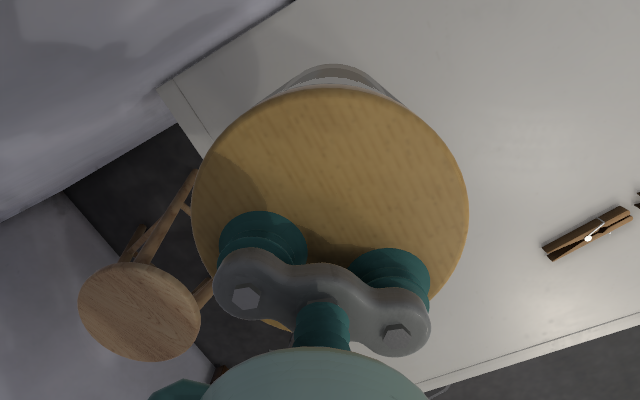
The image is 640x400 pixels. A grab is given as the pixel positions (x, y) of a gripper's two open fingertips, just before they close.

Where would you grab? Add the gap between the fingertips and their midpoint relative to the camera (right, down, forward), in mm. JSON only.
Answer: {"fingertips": [[575, 218], [592, 247]], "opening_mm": 37, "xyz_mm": [237, 30, 316]}

